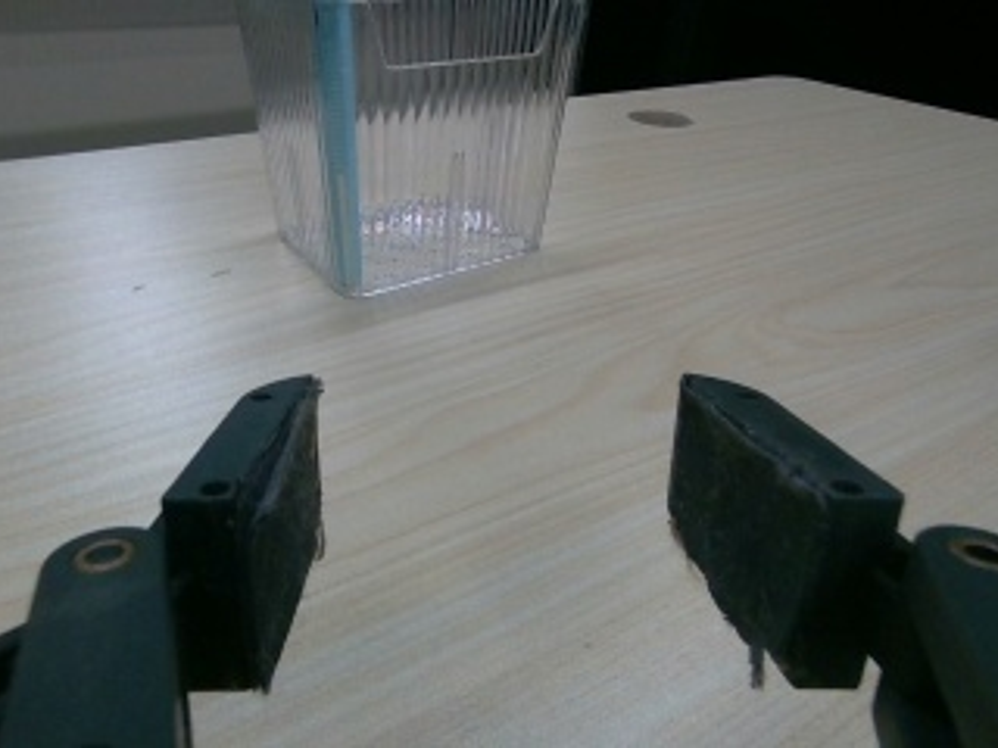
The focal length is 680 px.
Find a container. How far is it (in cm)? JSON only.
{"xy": [406, 85], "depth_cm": 22.6}
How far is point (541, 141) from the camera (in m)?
0.271
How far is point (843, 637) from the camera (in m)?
0.071
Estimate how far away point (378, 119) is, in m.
0.227
